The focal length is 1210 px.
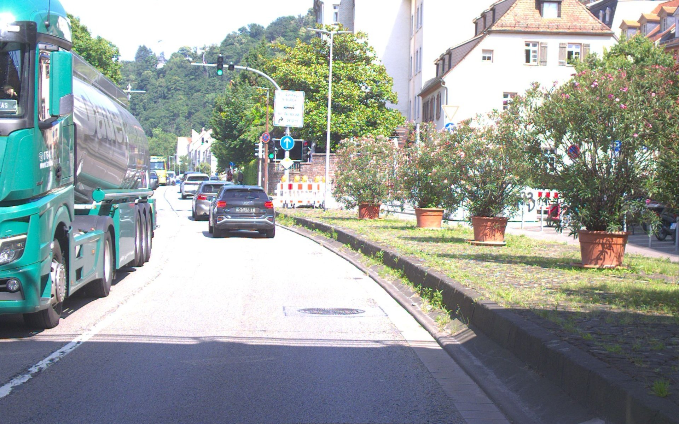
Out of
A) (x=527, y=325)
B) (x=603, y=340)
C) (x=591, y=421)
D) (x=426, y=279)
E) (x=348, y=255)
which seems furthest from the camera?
(x=348, y=255)

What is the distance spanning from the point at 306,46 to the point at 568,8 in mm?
15812

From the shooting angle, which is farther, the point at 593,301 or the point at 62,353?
the point at 593,301

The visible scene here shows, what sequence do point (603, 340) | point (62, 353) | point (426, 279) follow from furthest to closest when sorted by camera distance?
1. point (426, 279)
2. point (62, 353)
3. point (603, 340)

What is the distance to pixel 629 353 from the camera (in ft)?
27.1

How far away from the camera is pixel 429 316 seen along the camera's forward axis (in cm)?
1447

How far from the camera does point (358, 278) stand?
67.5 feet

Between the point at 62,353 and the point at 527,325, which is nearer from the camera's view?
the point at 527,325

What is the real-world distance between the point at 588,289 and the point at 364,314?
2740 mm

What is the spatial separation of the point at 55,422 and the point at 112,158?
10.2 metres

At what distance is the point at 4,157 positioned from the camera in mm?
12069

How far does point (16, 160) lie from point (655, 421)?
304 inches

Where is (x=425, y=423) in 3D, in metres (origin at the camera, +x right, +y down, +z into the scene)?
(0.58, 1.41, 8.00)

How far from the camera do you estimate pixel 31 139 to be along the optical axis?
12.2 m

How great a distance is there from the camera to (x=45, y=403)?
875cm

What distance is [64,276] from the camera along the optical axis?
1310cm

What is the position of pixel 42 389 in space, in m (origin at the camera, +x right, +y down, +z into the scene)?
(-2.29, 1.41, 9.43)

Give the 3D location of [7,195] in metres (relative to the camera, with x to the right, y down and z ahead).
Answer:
(-3.30, -0.12, 12.13)

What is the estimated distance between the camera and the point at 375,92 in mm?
72398

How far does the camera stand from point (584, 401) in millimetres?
7815

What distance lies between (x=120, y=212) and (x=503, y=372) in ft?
33.1

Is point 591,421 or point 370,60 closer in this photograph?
point 591,421

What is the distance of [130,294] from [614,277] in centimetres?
688
